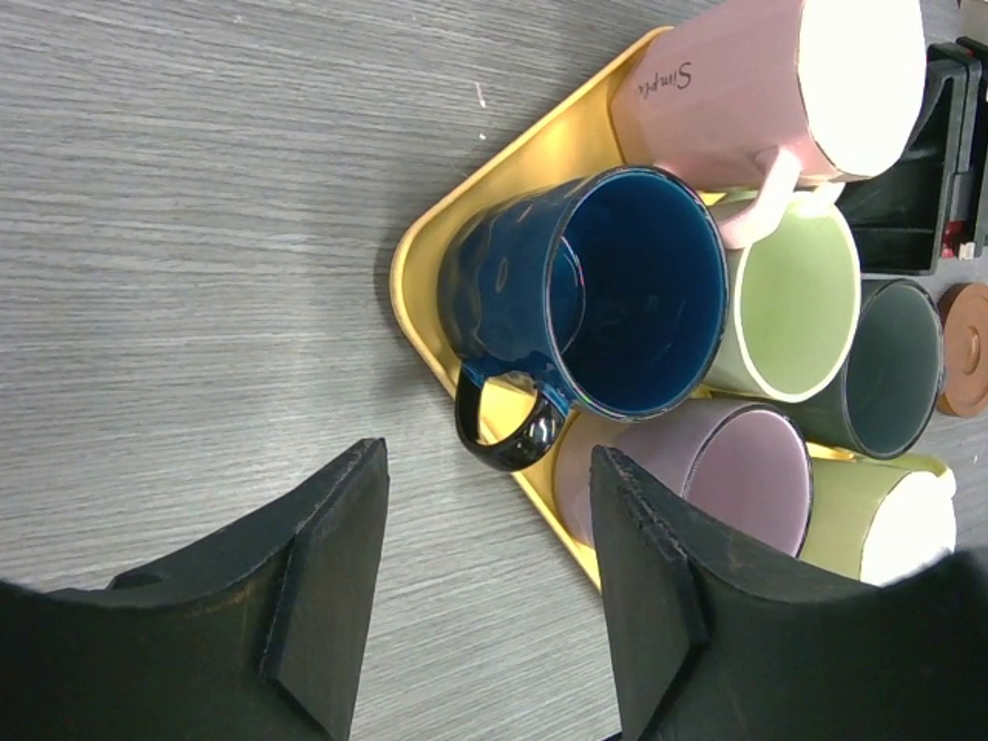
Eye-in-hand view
Teleop check — nudging the hand 10 centimeters forward, would it still be short of the tray at (567, 147)?
Yep.

is the tray at (567, 147) more right than the gripper fingers
Yep.

